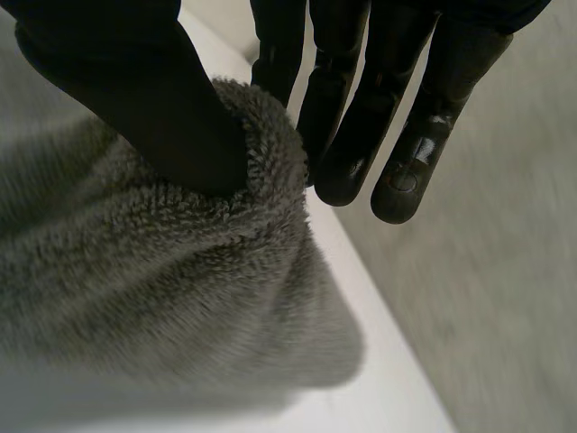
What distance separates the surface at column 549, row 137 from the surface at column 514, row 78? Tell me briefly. Straight-line distance, the surface at column 549, row 137 to the surface at column 514, row 78: 116 millimeters.
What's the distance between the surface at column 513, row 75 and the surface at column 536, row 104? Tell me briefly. The surface at column 513, row 75 and the surface at column 536, row 104 are 63 millimeters apart.
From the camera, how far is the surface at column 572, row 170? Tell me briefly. The surface at column 572, row 170 sits 539 millimeters from the camera.
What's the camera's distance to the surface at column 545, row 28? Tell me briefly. From the viewpoint of this photo, the surface at column 545, row 28 is 565 millimeters away.
